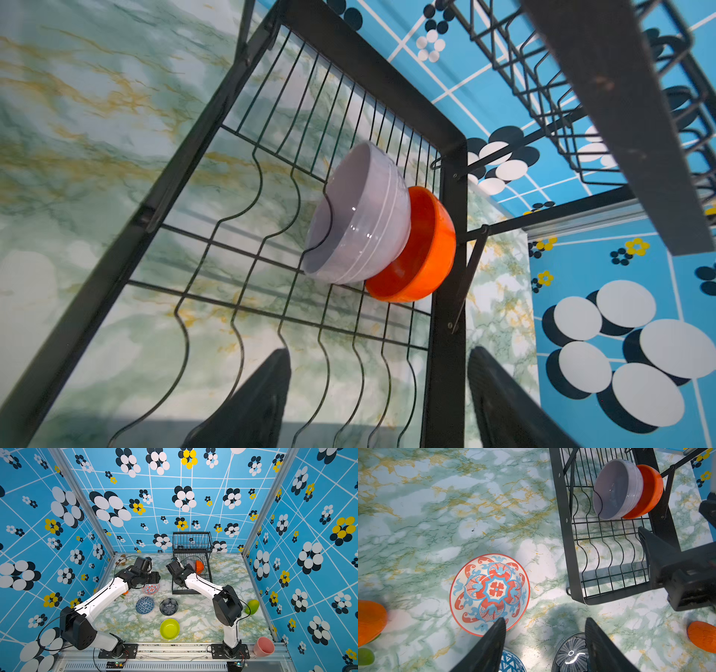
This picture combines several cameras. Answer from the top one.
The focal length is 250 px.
### Judging from the image, how far is point (x=504, y=406) from the pale lilac bowl at (x=360, y=218), in mm?
118

### Judging from the image, how far is point (x=372, y=136) from point (x=215, y=260), in mm?
246

### Judging from the image, how far is point (x=169, y=298) from point (x=270, y=134), in mm?
166

